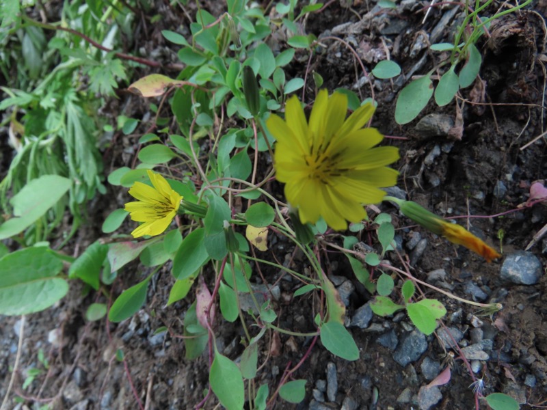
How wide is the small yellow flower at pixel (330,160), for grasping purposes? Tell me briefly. The small yellow flower at pixel (330,160): about 2.5 cm.
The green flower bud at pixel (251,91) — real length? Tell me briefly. Best guess, 1.0 cm.
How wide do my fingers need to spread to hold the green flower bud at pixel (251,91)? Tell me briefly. Around 0.3 cm across.
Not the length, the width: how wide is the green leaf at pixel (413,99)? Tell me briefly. Just about 0.7 cm.
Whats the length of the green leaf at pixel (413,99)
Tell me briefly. Probably 1.4 cm.
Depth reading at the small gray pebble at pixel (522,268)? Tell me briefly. 9.2 cm from the camera.
